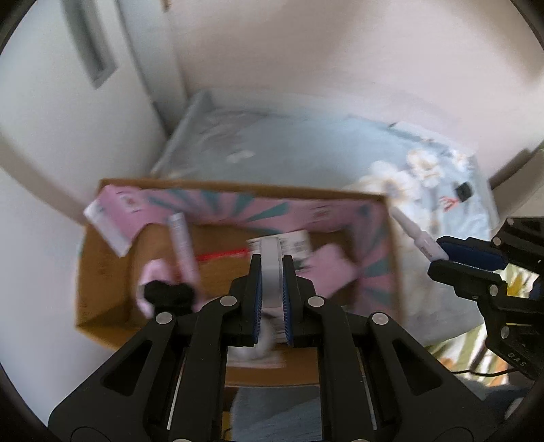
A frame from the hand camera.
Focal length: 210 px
Q: nearer the camera? the spot at pixel (x=114, y=188) or the spot at pixel (x=236, y=98)
Answer in a sentence.
A: In the comparison between the spot at pixel (x=114, y=188) and the spot at pixel (x=236, y=98), the closer to the camera is the spot at pixel (x=114, y=188).
Q: What depth does the camera see the spot at pixel (x=400, y=81) at? Answer in a sentence.
A: The camera is separated from the spot at pixel (x=400, y=81) by 24.5 cm.
Q: Quick one: the cardboard box at pixel (x=390, y=244) or the point at pixel (x=449, y=203), which is farther out from the camera? Answer in a sentence.
A: Between the point at pixel (x=449, y=203) and the cardboard box at pixel (x=390, y=244), the one lying at greater depth is the point at pixel (x=449, y=203).
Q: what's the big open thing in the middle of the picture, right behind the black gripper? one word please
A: box
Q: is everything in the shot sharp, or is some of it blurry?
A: the black gripper at the front is fairly sharp, but the box and background are blurry.
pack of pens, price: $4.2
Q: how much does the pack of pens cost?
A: $4.2
Q: How far would I have to move to get from the point at pixel (x=449, y=203) to the cardboard box at pixel (x=390, y=244) in a straight line? Answer in a sentence.
A: Measured in 3D, the distance from the point at pixel (x=449, y=203) to the cardboard box at pixel (x=390, y=244) is 33.9 cm.
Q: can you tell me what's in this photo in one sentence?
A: a black robot gripper reaches over an open cardboard box with assorted small items inside, while another black gripper comes in from the right holding a thin white object.
